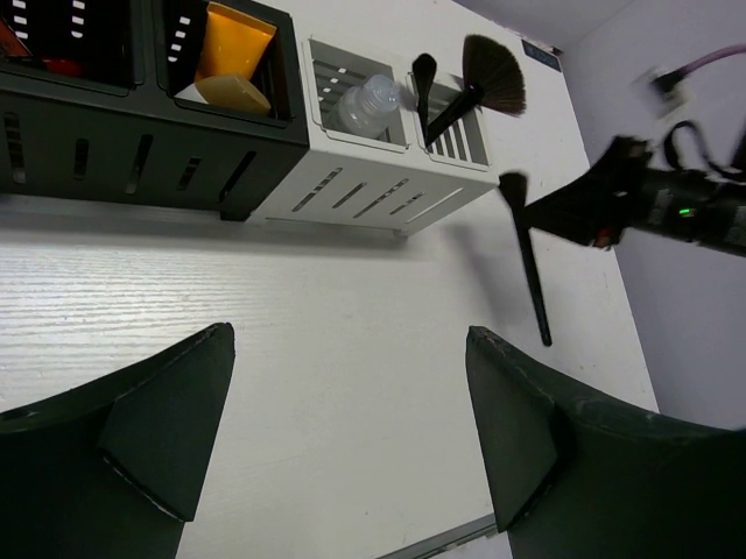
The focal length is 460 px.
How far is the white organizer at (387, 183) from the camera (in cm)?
39.9
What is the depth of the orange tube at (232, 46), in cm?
29.6
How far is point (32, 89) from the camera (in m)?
0.213
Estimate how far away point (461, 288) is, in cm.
52.9
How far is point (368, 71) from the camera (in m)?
0.366
